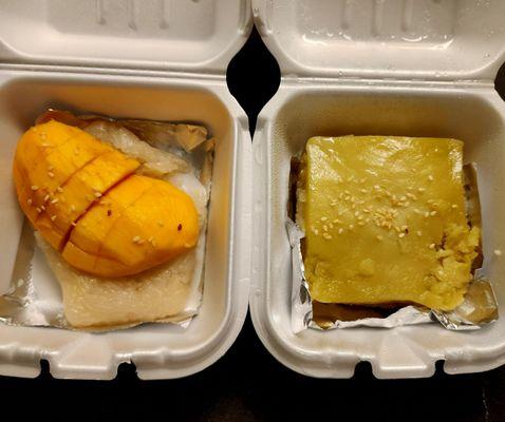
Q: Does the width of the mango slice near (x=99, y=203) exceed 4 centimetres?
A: yes
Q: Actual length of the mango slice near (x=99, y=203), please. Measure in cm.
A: 11.0
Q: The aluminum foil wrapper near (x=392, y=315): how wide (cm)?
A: 11.6
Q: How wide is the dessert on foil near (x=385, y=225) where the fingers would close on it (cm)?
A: 10.8
